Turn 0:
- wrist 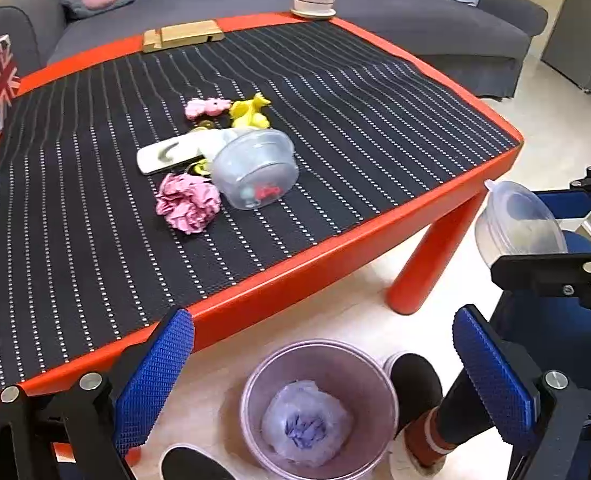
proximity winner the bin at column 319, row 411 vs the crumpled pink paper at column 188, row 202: crumpled pink paper
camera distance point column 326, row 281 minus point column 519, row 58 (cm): -99.7
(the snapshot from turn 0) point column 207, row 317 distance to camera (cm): 19.1
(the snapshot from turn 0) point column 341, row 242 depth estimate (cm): 22.6
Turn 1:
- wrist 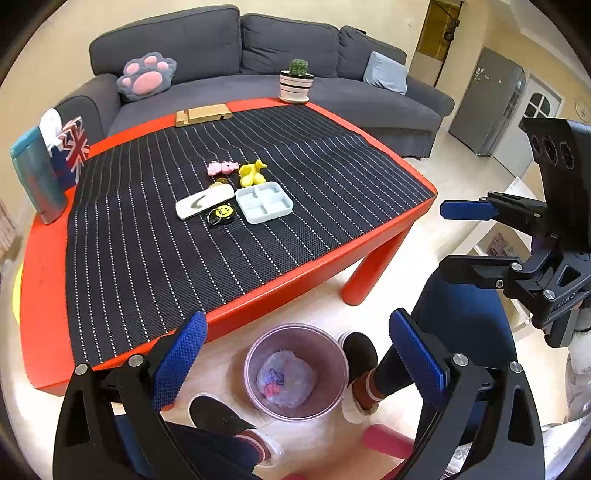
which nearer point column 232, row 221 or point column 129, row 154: point column 232, row 221
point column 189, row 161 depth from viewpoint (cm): 30.2
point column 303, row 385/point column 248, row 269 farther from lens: point column 303, row 385
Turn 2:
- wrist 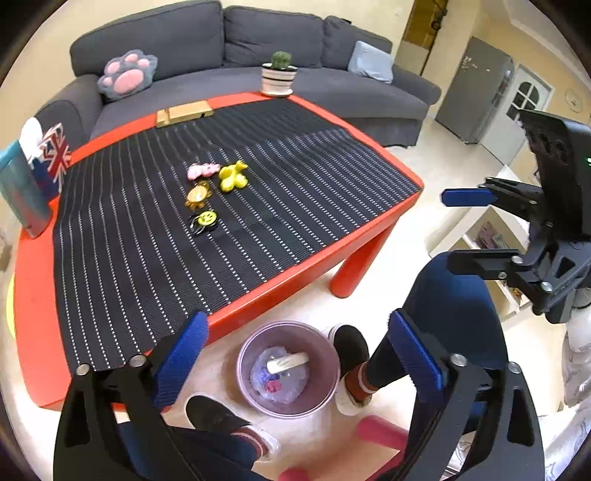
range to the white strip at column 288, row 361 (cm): 54.7
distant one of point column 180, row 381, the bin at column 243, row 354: bin at column 243, row 354
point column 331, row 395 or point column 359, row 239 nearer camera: point column 359, row 239
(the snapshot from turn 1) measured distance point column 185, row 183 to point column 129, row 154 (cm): 18.8
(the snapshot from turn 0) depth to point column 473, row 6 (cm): 123.6
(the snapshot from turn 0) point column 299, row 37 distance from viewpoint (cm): 46.4
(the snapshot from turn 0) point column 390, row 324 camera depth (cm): 69.5
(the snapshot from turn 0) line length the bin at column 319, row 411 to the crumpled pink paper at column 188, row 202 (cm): 49.0
